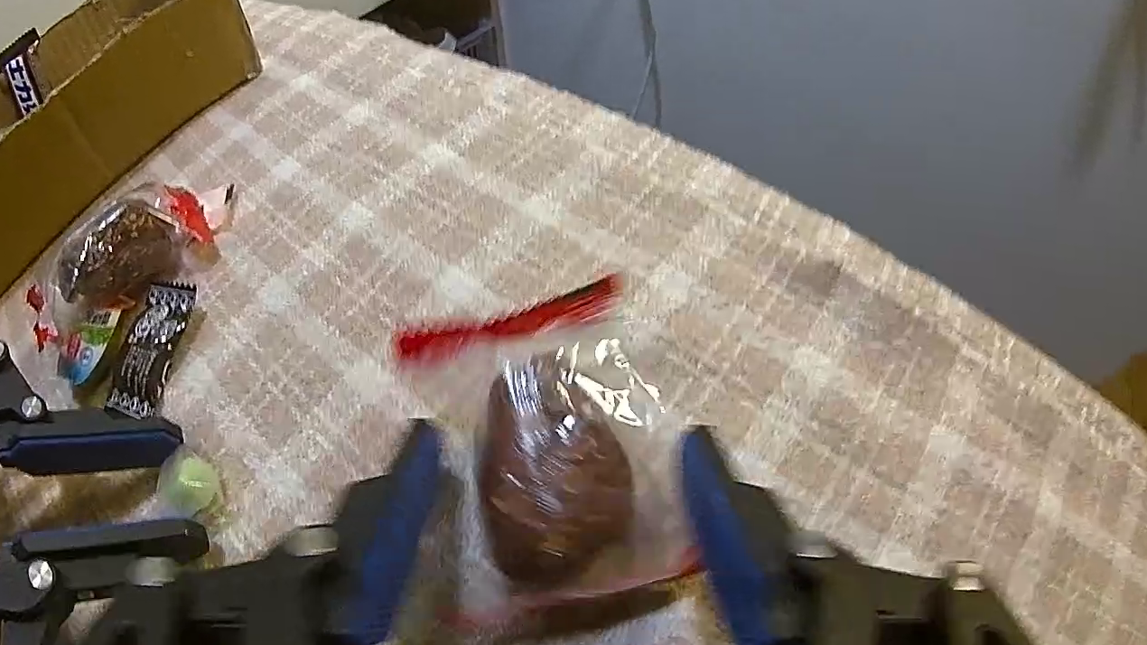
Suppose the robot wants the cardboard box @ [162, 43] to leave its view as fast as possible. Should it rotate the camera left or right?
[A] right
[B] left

A

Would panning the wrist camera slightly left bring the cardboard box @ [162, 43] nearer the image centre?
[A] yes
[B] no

A

